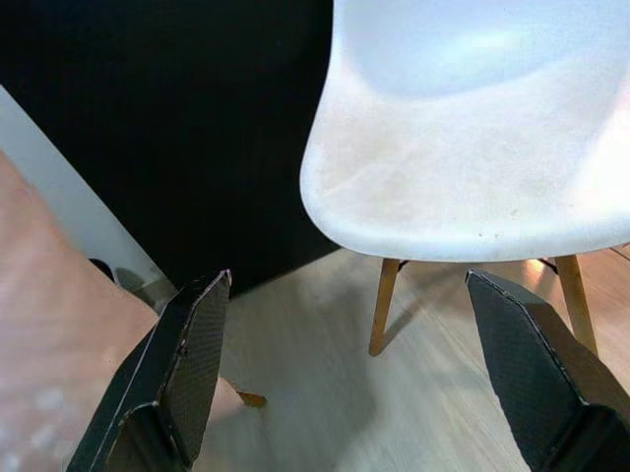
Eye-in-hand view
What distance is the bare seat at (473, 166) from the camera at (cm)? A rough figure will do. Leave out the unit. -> 47
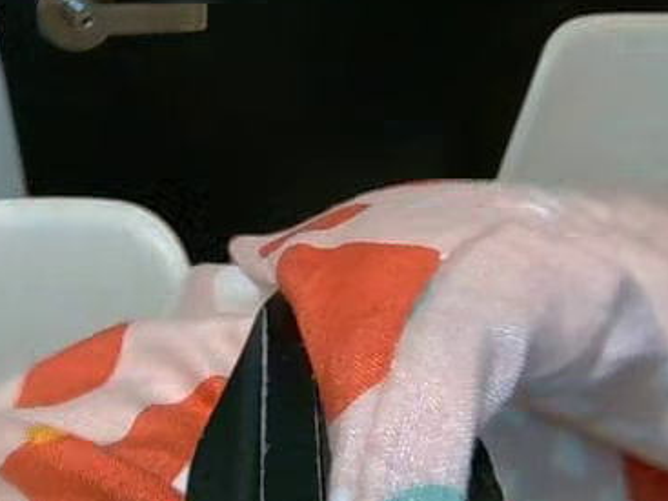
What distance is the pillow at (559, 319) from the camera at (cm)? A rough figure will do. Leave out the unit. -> 9
